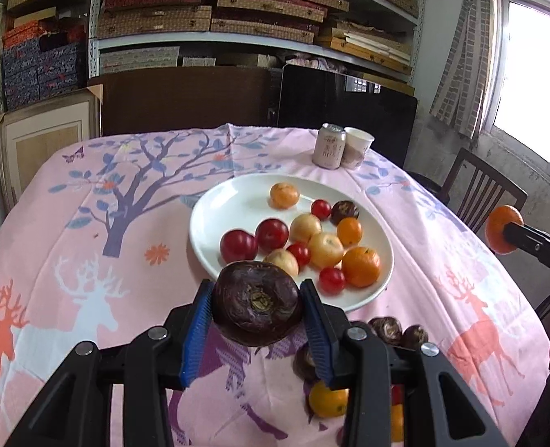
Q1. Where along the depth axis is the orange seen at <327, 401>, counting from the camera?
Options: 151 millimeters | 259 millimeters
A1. 151 millimeters

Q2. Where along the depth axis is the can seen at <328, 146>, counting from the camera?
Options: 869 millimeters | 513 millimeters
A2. 513 millimeters

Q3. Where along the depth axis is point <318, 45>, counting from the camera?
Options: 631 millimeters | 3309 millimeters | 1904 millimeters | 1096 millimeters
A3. 1096 millimeters

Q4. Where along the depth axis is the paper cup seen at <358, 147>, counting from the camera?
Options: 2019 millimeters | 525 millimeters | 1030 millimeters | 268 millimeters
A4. 525 millimeters

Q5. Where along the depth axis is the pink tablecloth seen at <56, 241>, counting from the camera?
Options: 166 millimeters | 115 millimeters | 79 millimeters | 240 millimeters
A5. 240 millimeters

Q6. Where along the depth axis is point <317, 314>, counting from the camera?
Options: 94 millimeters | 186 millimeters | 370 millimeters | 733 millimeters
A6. 94 millimeters

